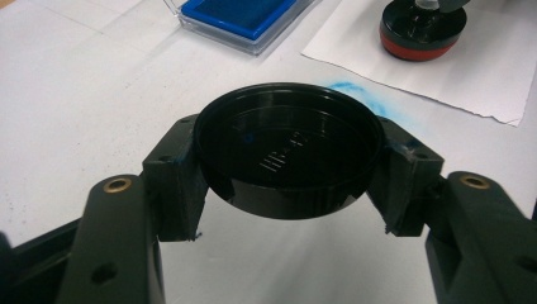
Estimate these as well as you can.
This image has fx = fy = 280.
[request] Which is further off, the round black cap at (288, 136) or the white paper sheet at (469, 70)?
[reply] white paper sheet
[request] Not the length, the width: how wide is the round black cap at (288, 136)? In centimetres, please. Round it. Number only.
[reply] 5
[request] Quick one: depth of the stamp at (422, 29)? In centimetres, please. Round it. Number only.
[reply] 18
